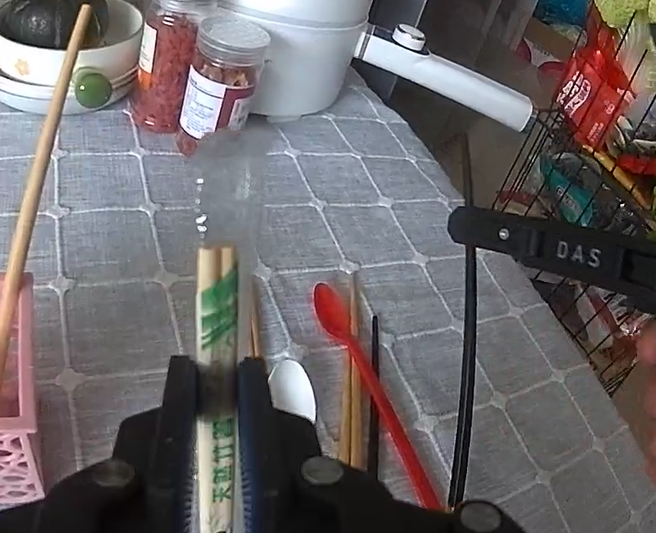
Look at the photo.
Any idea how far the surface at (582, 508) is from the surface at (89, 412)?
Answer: 33.5 cm
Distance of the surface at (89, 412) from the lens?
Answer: 25.2 cm
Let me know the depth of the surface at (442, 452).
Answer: 31.2 cm
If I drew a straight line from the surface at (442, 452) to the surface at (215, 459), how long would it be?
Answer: 23.1 cm
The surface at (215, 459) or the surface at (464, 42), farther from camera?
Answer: the surface at (464, 42)
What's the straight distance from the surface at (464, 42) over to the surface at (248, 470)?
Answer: 94.4 cm
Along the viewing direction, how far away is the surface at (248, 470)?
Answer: 8.2 cm
